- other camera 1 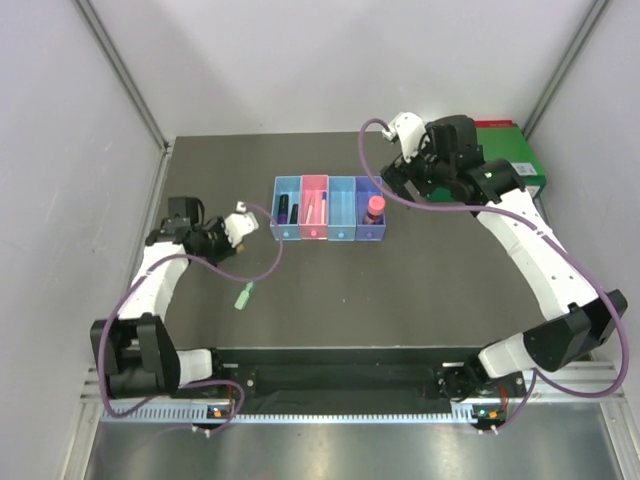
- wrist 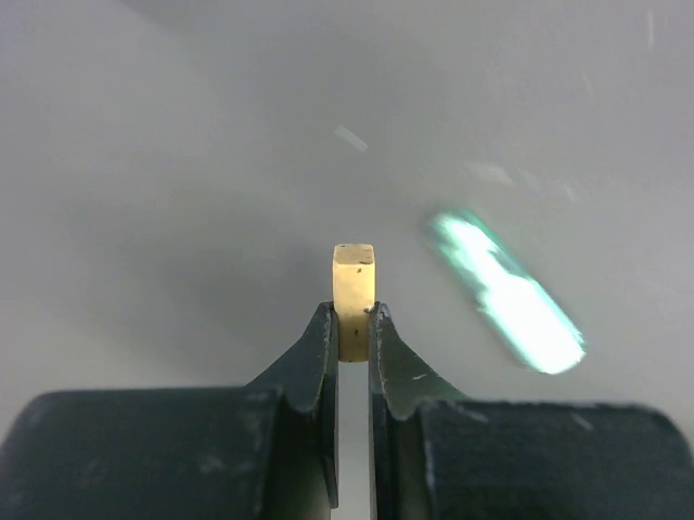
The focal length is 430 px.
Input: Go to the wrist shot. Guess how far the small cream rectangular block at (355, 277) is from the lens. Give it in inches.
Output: In camera coordinates, the small cream rectangular block at (355, 277) has a depth of 5.0 in.
